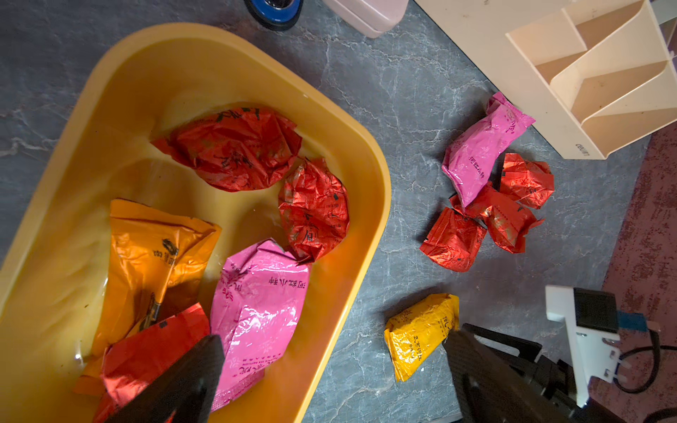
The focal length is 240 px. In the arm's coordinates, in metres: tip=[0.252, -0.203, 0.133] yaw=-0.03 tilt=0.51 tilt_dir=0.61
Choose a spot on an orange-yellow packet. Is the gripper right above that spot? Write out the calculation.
Orange-yellow packet: at (417, 329)
Spot straight below the gripper: (289, 266)
Error right in the image: about 0.132 m
Error up in the image: about -0.092 m
Image right, in the arm's axes = (cos(yaw), sin(yaw)) = (cos(-0.03), sin(-0.03)) = (1.000, -0.030)
Image up, in the arm's axes = (-sin(yaw), cos(yaw)) = (0.030, 1.000)
Move = error right * image right + error up * image up = 0.132 * (1.000, -0.030) + (-0.092) * (0.030, 1.000) = (0.129, -0.096) m
Target = tip + move = (0.252, -0.203) + (0.129, -0.096) = (0.381, -0.299) m
Distance to move = sqrt(0.129^2 + (-0.096)^2) = 0.161 m
Lined up (within 0.02 m)? 0.161 >= 0.02, so no
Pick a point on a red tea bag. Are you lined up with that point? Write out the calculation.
Red tea bag: at (452, 243)
Spot straight below the gripper: (289, 266)
Error right in the image: about 0.172 m
Error up in the image: about -0.009 m, after correcting for the viewing angle (in raw pixels, the point is above the landing spot)
Image right, in the arm's axes = (cos(yaw), sin(yaw)) = (cos(-0.03), sin(-0.03)) = (1.000, -0.030)
Image up, in the arm's axes = (-sin(yaw), cos(yaw)) = (0.030, 1.000)
Move = error right * image right + error up * image up = 0.172 * (1.000, -0.030) + (-0.009) * (0.030, 1.000) = (0.172, -0.014) m
Target = tip + move = (0.252, -0.203) + (0.172, -0.014) = (0.424, -0.217) m
Distance to move = sqrt(0.172^2 + (-0.014)^2) = 0.173 m
Lined up (within 0.02 m)? 0.173 >= 0.02, so no
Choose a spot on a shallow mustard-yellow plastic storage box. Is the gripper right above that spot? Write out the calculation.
Shallow mustard-yellow plastic storage box: at (177, 71)
Spot straight below the gripper: (289, 266)
Error right in the image: about -0.055 m
Error up in the image: about 0.113 m
Image right, in the arm's axes = (cos(yaw), sin(yaw)) = (cos(-0.03), sin(-0.03)) = (1.000, -0.030)
Image up, in the arm's axes = (-sin(yaw), cos(yaw)) = (0.030, 1.000)
Move = error right * image right + error up * image up = -0.055 * (1.000, -0.030) + 0.113 * (0.030, 1.000) = (-0.052, 0.115) m
Target = tip + move = (0.252, -0.203) + (-0.052, 0.115) = (0.200, -0.088) m
Distance to move = sqrt((-0.052)^2 + 0.115^2) = 0.126 m
Lined up (within 0.02 m)? 0.126 >= 0.02, so no
